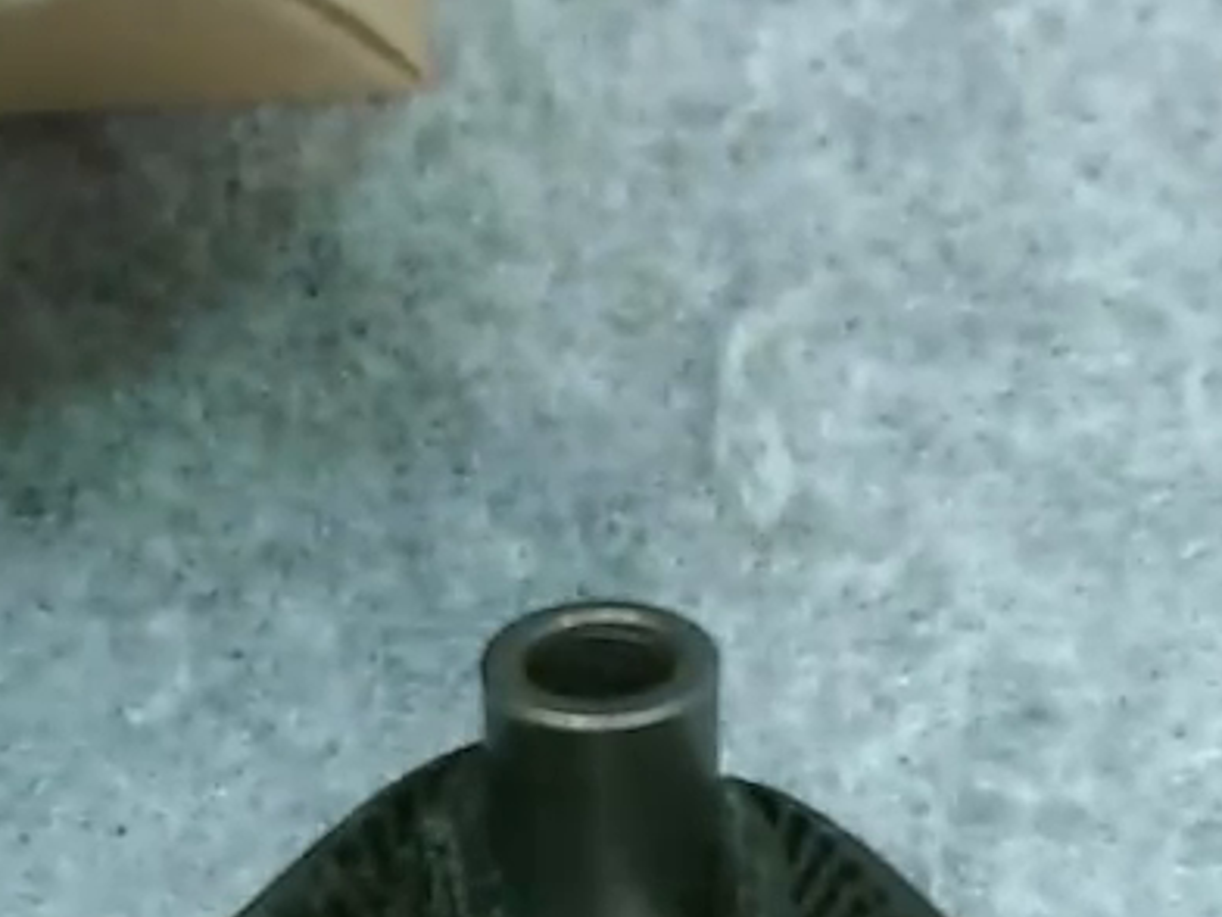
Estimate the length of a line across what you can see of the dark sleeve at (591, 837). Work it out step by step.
Real span ≈ 2.0 cm
Opposite edges: (489, 850), (730, 820)
Apparent span = √((730 - 489)² + (850 - 820)²) = 243 px
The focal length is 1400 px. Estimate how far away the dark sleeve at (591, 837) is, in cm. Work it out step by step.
Distance from the camera = focal length × real span / apparent span = 1400 × 2.0 / 243 = 11.5 cm
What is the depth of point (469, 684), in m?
0.148
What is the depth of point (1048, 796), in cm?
14.3
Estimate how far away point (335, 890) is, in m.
0.104
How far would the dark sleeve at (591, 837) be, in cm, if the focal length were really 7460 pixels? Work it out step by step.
Distance from the camera = focal length × real span / apparent span = 7460 × 2.0 / 243 = 61.4 cm
